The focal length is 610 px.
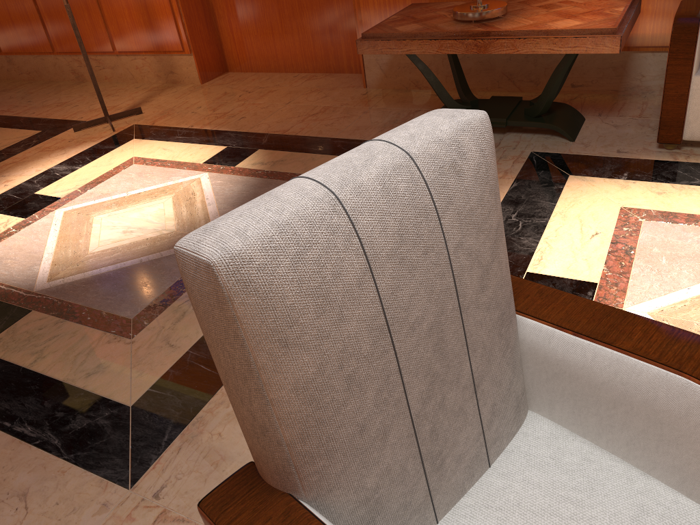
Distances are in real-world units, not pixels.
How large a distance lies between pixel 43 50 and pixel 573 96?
4.74 m

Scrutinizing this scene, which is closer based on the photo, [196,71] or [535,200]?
[535,200]

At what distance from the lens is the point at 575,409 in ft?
3.63

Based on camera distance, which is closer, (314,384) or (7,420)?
(314,384)

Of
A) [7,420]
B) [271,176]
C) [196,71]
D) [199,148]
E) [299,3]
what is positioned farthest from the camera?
[196,71]

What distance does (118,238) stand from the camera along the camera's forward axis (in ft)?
9.38

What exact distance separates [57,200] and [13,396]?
63.4 inches

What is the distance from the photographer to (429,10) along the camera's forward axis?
3.36 meters

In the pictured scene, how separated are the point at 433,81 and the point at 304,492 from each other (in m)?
2.71

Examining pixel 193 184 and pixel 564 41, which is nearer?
pixel 564 41

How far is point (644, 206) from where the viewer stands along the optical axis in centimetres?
246

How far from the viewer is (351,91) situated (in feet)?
14.1

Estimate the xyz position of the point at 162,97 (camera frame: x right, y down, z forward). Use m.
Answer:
(-1.50, -1.12, 4.83)

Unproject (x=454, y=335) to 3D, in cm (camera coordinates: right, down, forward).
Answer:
(16, 15, 95)

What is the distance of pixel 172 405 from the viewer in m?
1.86

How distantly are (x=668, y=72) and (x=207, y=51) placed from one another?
3.58 metres

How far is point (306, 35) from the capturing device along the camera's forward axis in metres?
4.68

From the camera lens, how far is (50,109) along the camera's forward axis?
4983 millimetres

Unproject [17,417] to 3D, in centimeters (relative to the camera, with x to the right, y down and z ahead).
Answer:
(-105, 56, 191)

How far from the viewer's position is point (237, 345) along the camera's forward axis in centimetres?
74

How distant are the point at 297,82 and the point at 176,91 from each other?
40.6 inches

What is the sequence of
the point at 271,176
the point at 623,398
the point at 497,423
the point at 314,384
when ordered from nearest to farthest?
the point at 314,384 → the point at 623,398 → the point at 497,423 → the point at 271,176

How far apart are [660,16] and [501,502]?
305cm
